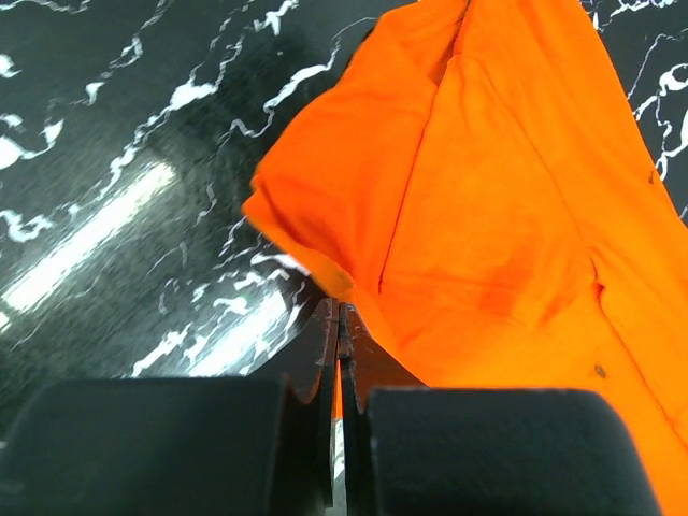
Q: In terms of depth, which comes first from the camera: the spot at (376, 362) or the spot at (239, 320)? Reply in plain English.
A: The spot at (376, 362) is closest.
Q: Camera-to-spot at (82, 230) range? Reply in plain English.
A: It's roughly 25.2 cm from the lens.
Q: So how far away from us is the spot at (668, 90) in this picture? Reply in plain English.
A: It's about 34.2 cm away.
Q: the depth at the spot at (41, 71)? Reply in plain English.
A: I'd estimate 23.4 cm.
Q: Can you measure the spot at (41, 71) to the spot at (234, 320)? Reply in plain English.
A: Estimated: 18.3 cm.
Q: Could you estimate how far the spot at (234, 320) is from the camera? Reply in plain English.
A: It's roughly 28.3 cm from the lens.
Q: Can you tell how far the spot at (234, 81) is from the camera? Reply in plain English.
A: Estimated at 26.0 cm.
